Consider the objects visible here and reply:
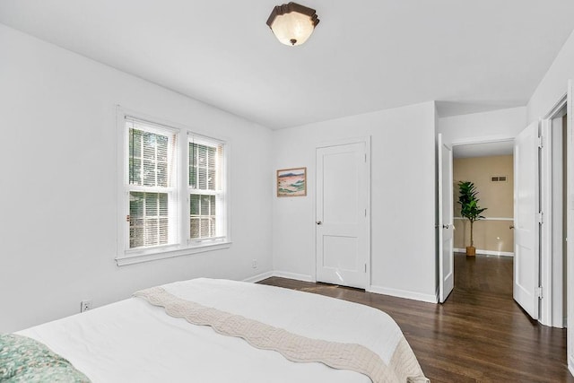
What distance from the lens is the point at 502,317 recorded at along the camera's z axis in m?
2.99

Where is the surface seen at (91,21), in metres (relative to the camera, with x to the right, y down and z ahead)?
(-1.42, -1.24, 2.05)

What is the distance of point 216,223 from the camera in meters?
3.94

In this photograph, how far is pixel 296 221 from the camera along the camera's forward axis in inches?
184

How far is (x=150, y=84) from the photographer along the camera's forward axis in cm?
307

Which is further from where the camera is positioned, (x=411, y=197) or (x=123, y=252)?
(x=411, y=197)

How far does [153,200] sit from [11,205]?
1186 millimetres

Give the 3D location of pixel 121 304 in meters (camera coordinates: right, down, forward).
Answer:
(-1.01, 0.69, 1.72)

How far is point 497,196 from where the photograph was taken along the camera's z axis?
694 cm

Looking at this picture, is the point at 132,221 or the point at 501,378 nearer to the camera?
the point at 501,378

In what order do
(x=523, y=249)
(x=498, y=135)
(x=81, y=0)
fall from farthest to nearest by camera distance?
1. (x=498, y=135)
2. (x=523, y=249)
3. (x=81, y=0)

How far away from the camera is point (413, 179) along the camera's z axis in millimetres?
3732

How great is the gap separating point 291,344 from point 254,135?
3.76m

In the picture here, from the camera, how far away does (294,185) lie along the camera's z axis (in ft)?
15.4

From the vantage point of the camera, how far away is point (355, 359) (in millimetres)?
1045

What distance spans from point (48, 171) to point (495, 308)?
186 inches

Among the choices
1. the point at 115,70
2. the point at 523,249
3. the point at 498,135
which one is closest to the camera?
the point at 115,70

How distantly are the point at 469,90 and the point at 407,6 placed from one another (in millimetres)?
1875

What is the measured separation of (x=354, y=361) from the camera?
1.03 meters

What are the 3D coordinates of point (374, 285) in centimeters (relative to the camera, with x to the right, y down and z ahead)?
(122, 132, 396)

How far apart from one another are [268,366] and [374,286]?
10.7 ft

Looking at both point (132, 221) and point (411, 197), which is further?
point (411, 197)

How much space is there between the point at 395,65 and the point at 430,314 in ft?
8.65
